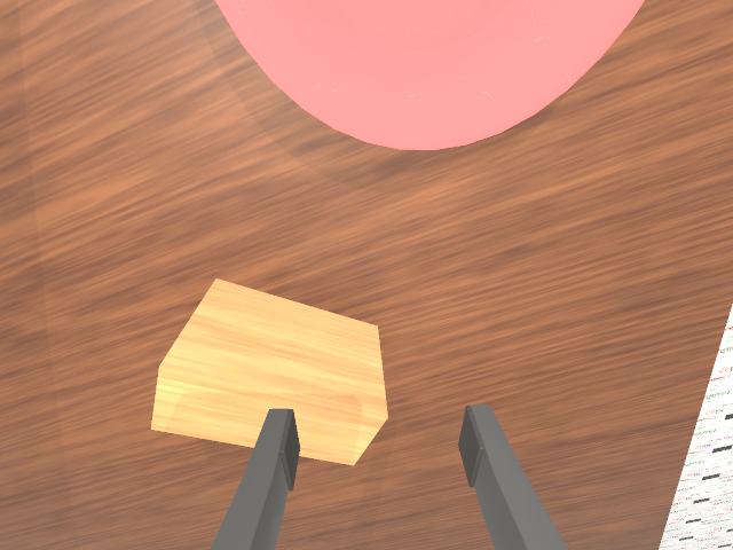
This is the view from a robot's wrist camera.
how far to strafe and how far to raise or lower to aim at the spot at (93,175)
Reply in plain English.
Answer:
12.3 centimetres left and 7.6 centimetres up, then it's aligned.
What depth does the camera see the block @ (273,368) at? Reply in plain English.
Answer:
Around 13.9 centimetres.
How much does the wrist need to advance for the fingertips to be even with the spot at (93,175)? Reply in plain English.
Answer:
About 6.9 centimetres, forward only.
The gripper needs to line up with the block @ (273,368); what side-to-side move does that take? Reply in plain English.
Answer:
Looks like 4.4 centimetres left.
